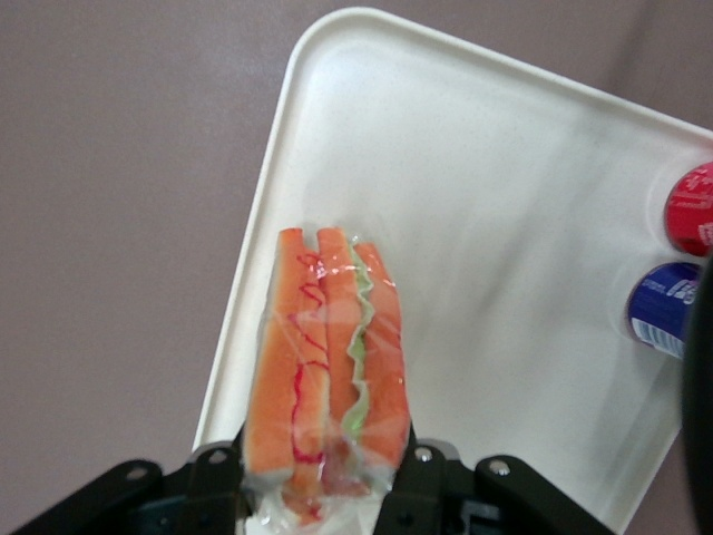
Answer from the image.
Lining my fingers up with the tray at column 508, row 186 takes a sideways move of 0.085 m right.
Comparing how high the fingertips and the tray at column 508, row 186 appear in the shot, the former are lower.
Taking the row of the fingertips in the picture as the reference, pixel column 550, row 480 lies below it.
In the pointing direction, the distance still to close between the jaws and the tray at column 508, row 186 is 0.077 m.
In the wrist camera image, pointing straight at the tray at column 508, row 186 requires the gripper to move up.
